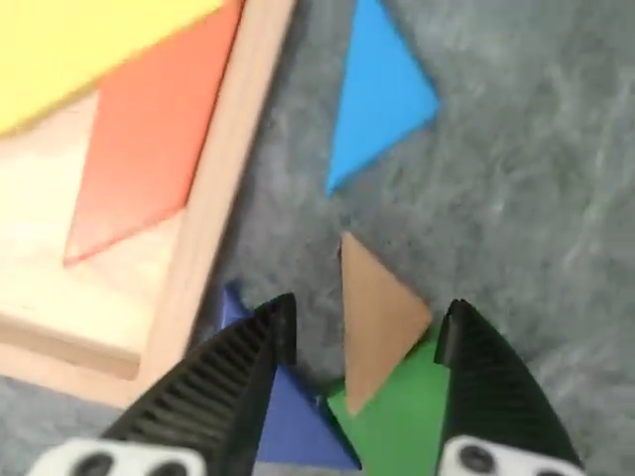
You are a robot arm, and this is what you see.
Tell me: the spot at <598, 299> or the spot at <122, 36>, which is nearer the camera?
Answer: The spot at <122, 36>
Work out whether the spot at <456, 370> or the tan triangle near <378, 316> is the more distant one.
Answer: The tan triangle near <378, 316>
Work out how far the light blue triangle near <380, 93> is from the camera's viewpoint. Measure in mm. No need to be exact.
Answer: About 109 millimetres
